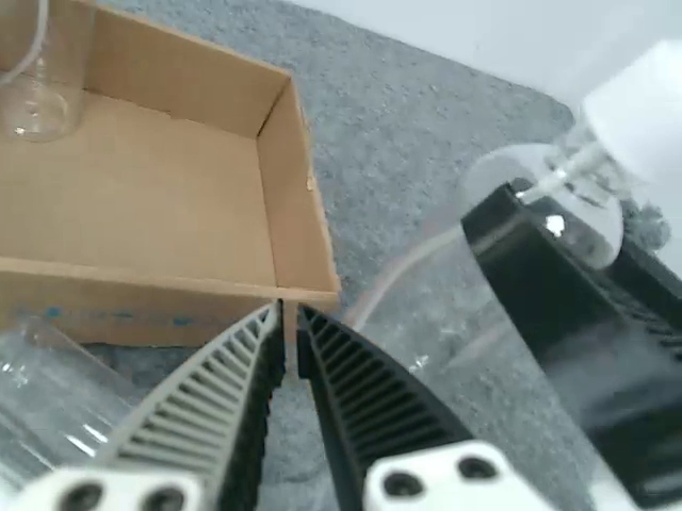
Looking at this photo, would you say the point at (634,125) is nearer to the camera than the uncapped bottle near (43,395)? Return a boolean.

true

How far off is the uncapped bottle near (43,395) from the point at (467,493)? A rough figure will do.

17 cm

what's the gap in depth from the point at (642,262) to the point at (484,31)
A rough figure will do.

43 cm

What's the depth to the point at (584,34)? A rough figure will do.

63 cm

Are the camera and the point at (467,493) separated by more than 12 cm? Return a boolean.

false

The point at (353,29) and the point at (484,31): distance? A rough figure will do.

18 cm

60 cm — is the point at (353,29) closer than that to the camera? Return a boolean.

true

From this vantage point, how far off is the point at (410,201)? A rough figure will do.

38 cm

